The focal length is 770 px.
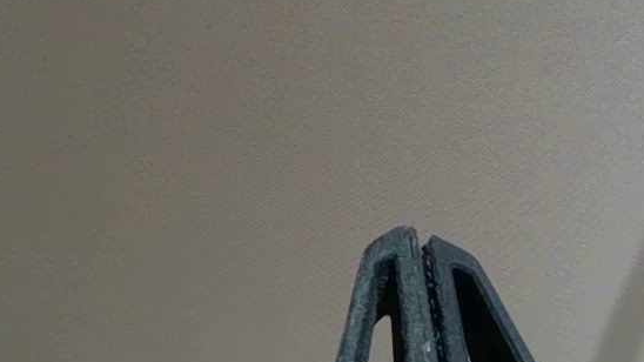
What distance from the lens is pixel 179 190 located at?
1.441 ft

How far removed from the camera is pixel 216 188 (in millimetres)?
438

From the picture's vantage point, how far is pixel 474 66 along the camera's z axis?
15.61 inches

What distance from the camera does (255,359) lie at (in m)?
0.513

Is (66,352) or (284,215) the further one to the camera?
(66,352)

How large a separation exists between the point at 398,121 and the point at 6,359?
0.313 metres

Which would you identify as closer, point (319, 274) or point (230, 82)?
point (230, 82)

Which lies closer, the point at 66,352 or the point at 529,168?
the point at 529,168

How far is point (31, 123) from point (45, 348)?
0.171 metres

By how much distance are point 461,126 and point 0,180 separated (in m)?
0.256

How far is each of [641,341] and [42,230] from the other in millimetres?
389

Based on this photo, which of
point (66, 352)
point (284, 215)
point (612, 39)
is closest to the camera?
point (612, 39)

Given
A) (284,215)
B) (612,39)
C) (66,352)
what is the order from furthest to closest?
(66,352), (284,215), (612,39)

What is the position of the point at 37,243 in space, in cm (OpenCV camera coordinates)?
(-17.0, 3.9, 46.1)

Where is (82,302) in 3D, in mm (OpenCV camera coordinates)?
(-152, 78, 486)

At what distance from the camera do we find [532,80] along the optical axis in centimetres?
40.1

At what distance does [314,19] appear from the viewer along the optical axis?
38.5 centimetres

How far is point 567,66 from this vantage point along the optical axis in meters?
0.396

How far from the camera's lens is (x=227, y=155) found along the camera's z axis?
1.399 feet

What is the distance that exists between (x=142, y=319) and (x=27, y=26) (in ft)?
0.641

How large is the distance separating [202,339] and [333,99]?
19.5cm

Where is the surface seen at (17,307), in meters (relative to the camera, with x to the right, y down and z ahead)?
(-0.195, 0.081, 0.489)

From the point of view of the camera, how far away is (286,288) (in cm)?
47.8
